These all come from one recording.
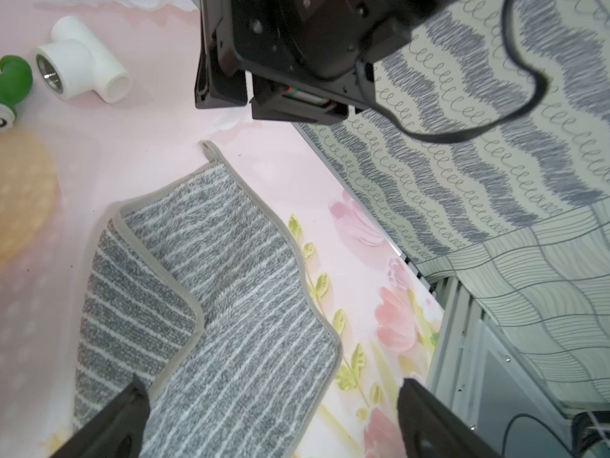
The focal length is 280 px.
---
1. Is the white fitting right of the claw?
nope
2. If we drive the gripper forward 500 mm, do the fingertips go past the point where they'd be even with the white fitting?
yep
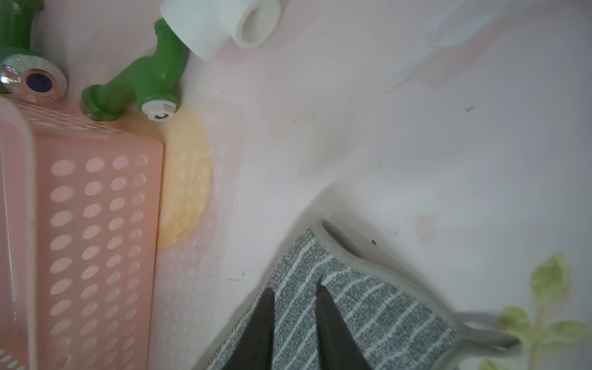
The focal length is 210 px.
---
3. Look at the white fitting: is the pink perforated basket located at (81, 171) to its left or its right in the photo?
left
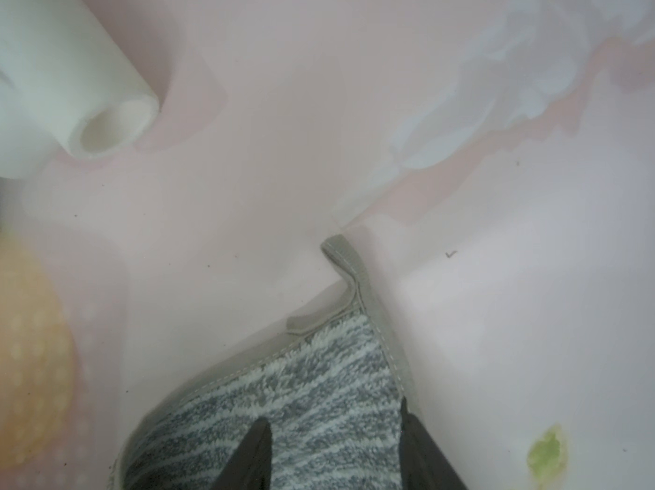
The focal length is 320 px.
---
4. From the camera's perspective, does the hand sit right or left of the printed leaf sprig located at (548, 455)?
left
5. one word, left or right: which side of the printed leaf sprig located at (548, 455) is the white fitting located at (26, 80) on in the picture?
left
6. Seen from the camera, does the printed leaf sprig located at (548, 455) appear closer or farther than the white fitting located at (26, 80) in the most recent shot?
farther
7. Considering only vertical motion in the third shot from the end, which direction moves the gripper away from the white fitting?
down
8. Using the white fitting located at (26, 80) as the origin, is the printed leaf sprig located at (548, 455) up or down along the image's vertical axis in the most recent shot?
down
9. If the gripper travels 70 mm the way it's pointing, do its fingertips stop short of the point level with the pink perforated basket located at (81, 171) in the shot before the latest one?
nope
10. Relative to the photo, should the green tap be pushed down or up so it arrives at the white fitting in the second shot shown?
up
